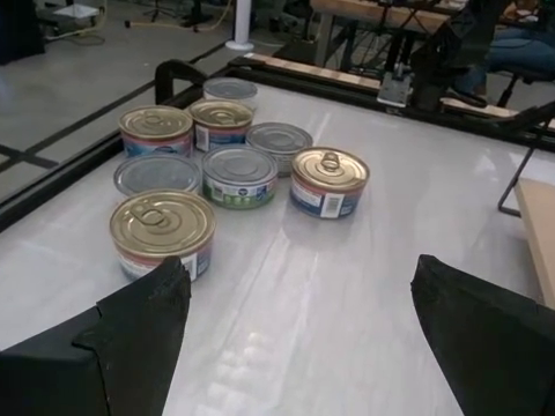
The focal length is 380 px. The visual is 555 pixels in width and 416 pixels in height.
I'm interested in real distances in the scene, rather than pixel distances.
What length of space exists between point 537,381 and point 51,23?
14.597 ft

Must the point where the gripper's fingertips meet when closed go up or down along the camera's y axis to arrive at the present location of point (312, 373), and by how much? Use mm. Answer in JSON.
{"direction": "down", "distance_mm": 100}

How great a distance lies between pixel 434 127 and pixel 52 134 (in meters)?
2.07

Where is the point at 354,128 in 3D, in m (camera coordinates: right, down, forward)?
(0.125, -0.130, 0.618)

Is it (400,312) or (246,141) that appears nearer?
(400,312)

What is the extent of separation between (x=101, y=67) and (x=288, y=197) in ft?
10.16

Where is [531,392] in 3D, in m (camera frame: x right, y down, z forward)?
(0.044, 0.032, 0.065)

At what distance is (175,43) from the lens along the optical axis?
12.237 feet

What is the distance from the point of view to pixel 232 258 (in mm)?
350

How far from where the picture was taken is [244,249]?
36.3 centimetres

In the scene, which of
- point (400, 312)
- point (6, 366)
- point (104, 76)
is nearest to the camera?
point (6, 366)

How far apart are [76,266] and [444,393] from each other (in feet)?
1.01

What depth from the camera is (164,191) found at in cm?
33.8

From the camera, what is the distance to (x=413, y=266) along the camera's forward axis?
0.37 metres

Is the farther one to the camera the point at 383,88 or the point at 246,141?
the point at 383,88

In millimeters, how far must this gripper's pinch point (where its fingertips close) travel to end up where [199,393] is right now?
181

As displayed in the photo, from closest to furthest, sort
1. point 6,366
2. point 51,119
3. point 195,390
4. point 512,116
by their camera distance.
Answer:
point 6,366, point 195,390, point 512,116, point 51,119

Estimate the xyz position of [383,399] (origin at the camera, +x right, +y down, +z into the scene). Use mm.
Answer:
(73, 133, 260)

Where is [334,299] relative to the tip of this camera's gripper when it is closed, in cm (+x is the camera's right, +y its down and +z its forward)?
(4.3, 6.0, 21.7)

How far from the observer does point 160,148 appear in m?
0.43

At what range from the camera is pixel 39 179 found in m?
0.38

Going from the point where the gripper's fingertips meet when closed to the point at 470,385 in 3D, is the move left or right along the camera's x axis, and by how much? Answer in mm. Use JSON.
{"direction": "right", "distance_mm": 35}

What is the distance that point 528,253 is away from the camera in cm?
41.3

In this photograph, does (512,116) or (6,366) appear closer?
(6,366)

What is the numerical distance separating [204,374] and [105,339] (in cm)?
21.9

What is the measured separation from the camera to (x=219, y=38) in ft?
13.15

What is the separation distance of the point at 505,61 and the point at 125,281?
2257 millimetres
